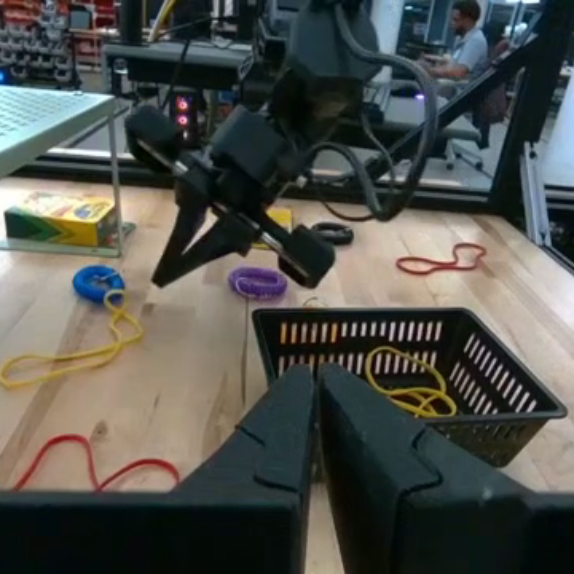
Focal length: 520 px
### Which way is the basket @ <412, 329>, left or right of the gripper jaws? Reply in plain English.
Right, no doubt.

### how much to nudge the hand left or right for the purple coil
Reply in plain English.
Estimate: 2.1 centimetres left.

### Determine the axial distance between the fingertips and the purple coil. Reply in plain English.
Around 35.5 centimetres forward.

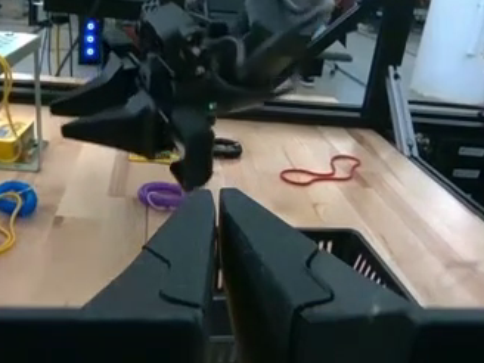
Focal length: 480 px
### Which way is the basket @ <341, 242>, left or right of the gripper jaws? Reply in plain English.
Right, no doubt.

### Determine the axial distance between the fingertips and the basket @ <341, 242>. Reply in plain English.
Around 22.1 centimetres forward.

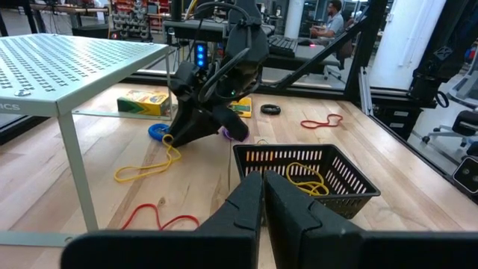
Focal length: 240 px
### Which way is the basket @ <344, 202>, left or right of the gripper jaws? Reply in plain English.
Right, no doubt.

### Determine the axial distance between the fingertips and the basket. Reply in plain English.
Around 13.4 centimetres forward.

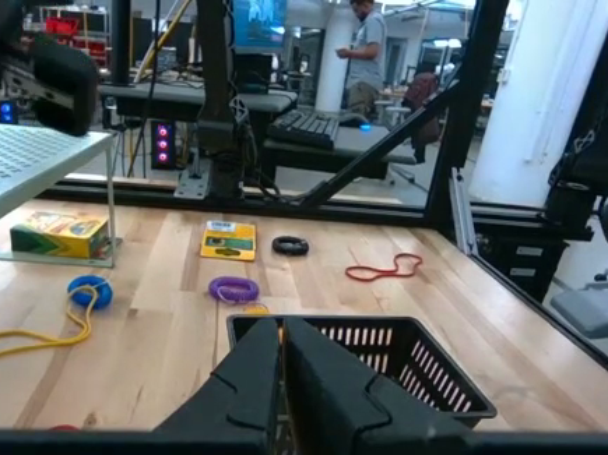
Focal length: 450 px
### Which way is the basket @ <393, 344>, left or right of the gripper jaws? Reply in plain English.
Right, no doubt.

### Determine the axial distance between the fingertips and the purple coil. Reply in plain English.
Around 35.9 centimetres forward.

